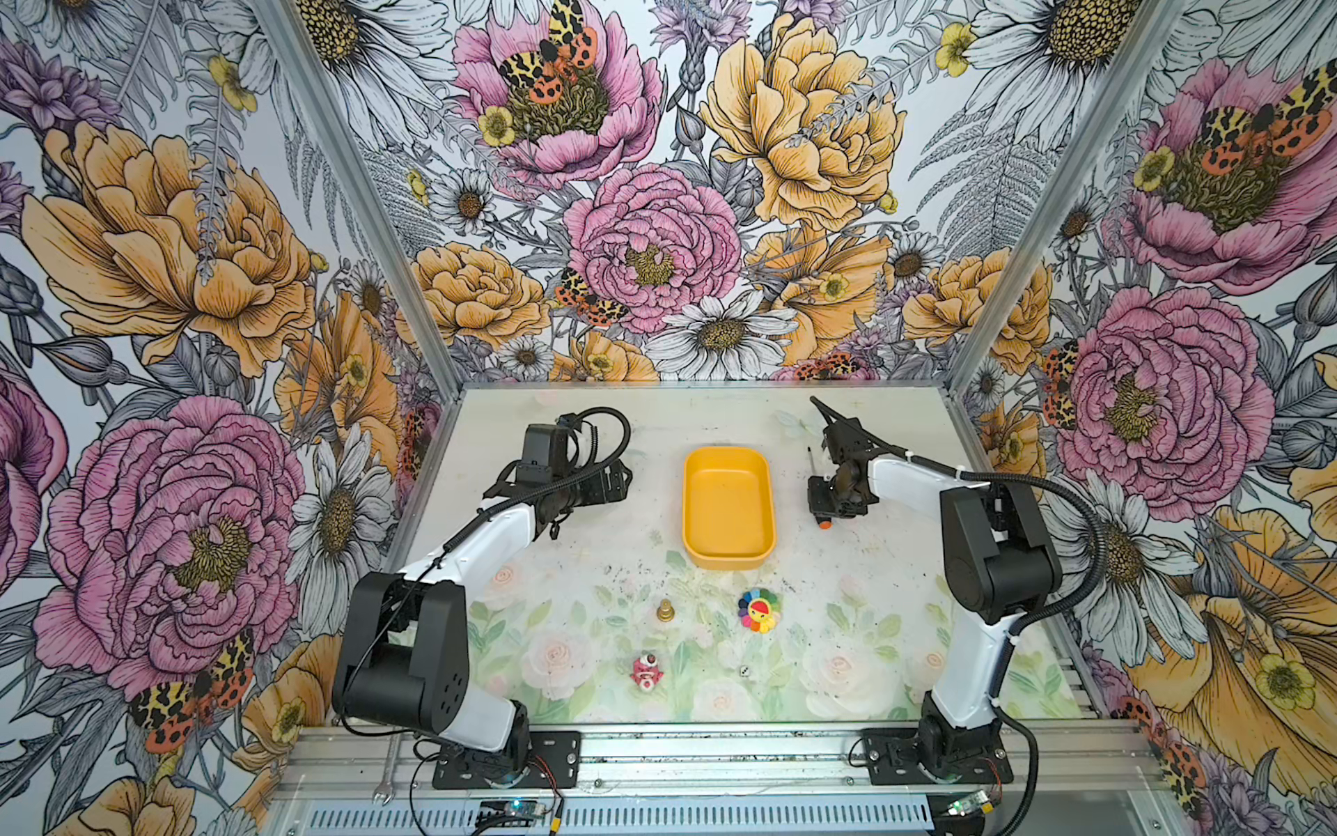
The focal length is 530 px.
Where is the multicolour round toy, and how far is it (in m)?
(759, 611), 0.885 m
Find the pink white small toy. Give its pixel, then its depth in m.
(645, 673), 0.788 m
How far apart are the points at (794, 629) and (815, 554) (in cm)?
15.1
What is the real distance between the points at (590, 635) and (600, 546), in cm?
16.2
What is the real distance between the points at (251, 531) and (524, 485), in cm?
37.0
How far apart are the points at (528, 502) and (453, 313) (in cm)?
66.6
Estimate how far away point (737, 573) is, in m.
0.94
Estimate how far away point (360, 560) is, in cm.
92.8
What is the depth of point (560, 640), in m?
0.86
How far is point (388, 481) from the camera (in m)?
1.01
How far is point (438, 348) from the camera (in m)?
1.16
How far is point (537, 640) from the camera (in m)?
0.87
